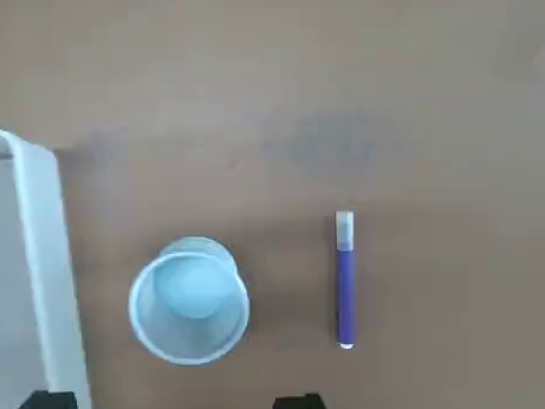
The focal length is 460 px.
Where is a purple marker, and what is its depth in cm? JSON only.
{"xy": [345, 281], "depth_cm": 43.0}
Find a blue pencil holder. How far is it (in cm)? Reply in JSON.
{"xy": [189, 298], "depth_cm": 44.0}
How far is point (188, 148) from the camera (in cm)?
41.7
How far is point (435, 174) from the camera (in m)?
0.416
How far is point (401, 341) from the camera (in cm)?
44.8
